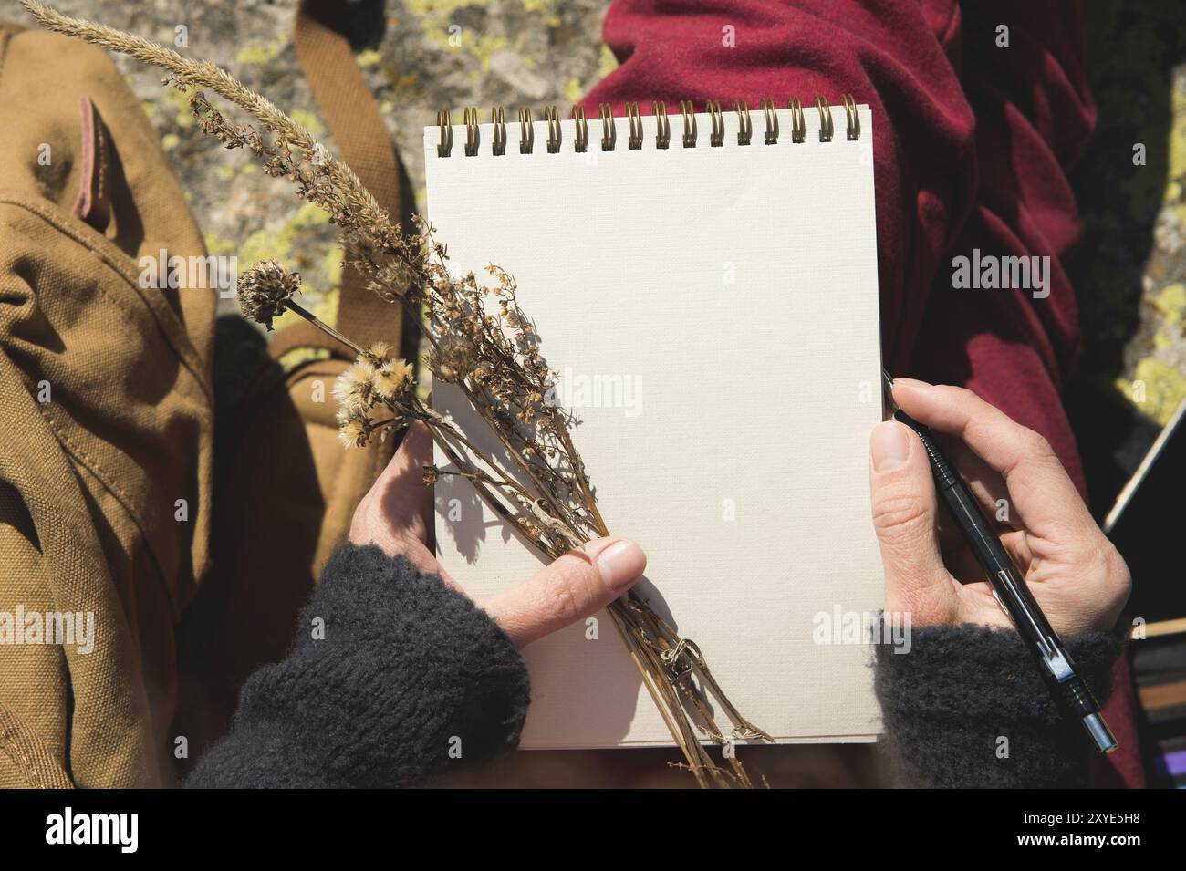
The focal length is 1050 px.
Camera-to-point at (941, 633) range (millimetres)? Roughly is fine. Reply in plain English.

Looking through the camera, the point at (941, 633) is about 330 millimeters away.

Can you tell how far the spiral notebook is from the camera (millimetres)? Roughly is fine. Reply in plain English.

Seen from the camera, the spiral notebook lies at a depth of 347 millimeters.

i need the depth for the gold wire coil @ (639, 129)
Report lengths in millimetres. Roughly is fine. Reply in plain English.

The range from the camera to the gold wire coil @ (639, 129) is 346 millimeters.

